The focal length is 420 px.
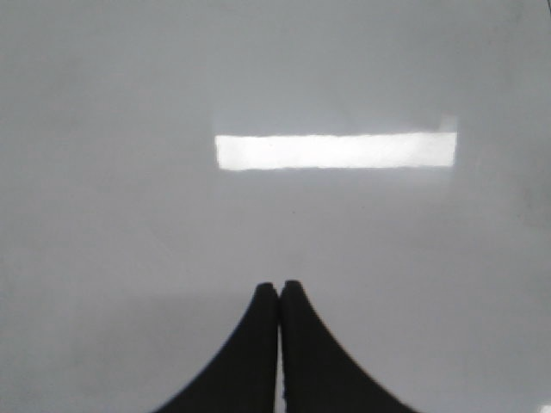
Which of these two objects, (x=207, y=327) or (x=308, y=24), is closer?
(x=207, y=327)

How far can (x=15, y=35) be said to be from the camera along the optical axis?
0.257 metres

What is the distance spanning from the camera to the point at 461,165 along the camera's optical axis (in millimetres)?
218

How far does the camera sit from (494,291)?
0.643 ft

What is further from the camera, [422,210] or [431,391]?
[422,210]

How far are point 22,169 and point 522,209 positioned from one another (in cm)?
25.6

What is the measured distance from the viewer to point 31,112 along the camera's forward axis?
0.779 ft

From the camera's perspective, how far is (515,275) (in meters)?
0.198

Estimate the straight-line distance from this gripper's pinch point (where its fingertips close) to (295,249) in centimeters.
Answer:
8.9

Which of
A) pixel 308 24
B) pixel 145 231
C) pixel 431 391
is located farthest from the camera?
pixel 308 24

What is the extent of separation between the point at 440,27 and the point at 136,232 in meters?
0.205

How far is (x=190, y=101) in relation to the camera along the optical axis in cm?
23.6

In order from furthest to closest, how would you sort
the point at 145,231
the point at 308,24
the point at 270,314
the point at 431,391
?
the point at 308,24 > the point at 145,231 > the point at 431,391 > the point at 270,314

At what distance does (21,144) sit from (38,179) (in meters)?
0.025

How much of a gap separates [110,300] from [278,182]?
0.323ft

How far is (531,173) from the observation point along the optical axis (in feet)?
0.706

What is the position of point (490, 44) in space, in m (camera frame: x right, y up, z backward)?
(0.120, 0.087, -0.242)

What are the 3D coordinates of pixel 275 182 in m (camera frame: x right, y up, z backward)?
(-0.002, 0.008, -0.218)

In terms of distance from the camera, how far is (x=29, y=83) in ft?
0.802

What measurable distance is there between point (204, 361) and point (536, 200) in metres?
0.177

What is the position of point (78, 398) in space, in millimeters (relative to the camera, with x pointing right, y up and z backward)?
(-87, -87, -185)

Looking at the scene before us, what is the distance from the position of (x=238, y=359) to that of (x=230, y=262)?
12.9 centimetres

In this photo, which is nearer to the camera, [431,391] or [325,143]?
[431,391]

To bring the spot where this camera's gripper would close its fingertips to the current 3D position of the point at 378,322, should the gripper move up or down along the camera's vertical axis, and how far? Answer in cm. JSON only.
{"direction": "down", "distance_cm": 2.5}

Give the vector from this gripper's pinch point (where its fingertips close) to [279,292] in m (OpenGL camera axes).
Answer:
(-0.001, -0.005, -0.044)

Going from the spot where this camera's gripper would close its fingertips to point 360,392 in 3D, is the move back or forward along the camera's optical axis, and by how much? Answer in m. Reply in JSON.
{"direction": "back", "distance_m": 0.052}

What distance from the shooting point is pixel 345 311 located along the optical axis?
0.195 meters
